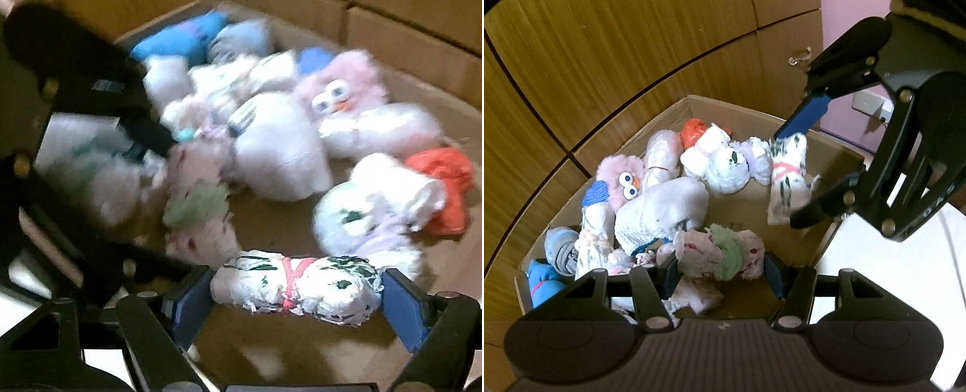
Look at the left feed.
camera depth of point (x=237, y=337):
18.3 centimeters.
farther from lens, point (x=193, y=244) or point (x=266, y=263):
Point (x=193, y=244).
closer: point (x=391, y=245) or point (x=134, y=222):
Point (x=391, y=245).
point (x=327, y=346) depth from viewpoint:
17.4 centimeters.
